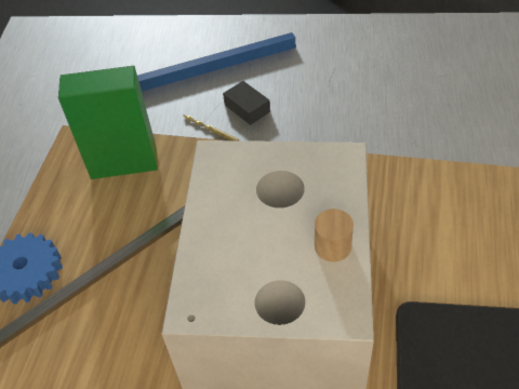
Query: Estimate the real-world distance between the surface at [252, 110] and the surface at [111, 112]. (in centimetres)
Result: 11.7
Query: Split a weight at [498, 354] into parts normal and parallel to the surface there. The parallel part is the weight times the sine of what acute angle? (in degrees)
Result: 0
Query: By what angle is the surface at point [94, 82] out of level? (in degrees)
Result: 0
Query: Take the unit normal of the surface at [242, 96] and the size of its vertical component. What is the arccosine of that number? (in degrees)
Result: 0
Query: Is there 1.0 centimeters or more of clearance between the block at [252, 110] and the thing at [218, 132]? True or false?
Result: true
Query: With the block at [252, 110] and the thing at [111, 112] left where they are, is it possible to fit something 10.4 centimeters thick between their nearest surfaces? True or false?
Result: false
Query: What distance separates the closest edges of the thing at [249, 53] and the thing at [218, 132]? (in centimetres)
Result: 4.5
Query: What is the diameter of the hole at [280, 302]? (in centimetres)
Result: 2.6
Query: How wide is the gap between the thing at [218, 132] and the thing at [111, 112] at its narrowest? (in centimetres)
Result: 3.7
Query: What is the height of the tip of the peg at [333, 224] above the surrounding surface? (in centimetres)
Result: 2.0
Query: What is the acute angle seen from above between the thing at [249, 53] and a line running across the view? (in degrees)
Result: 20
